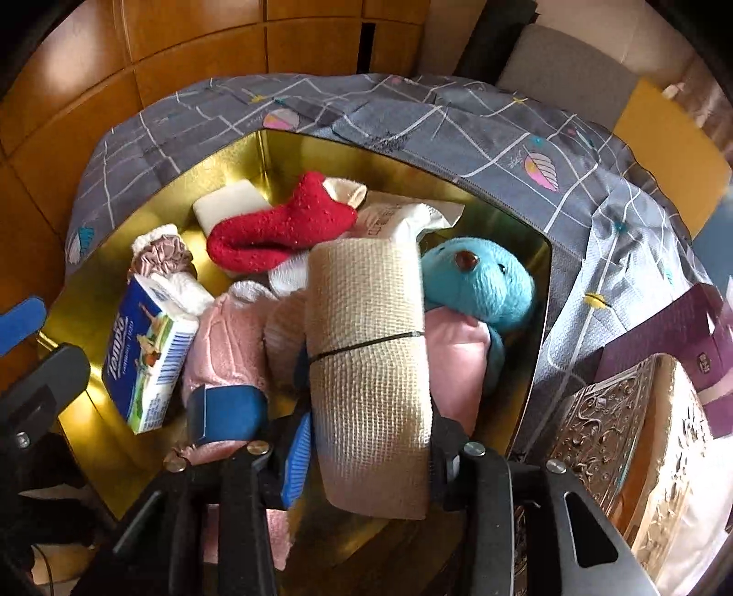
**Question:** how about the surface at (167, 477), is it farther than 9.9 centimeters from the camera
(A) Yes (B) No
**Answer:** (B)

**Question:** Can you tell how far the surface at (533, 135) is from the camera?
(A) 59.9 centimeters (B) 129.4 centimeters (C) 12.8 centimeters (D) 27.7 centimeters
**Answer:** (D)

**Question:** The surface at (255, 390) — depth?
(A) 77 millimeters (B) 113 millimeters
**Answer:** (B)

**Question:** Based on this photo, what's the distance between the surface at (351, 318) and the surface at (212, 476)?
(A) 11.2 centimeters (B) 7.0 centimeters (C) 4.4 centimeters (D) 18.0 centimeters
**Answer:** (B)

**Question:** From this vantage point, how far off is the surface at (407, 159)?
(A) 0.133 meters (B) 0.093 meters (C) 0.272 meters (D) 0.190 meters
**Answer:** (C)

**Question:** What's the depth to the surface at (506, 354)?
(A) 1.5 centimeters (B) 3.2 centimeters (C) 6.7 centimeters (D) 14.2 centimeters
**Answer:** (D)

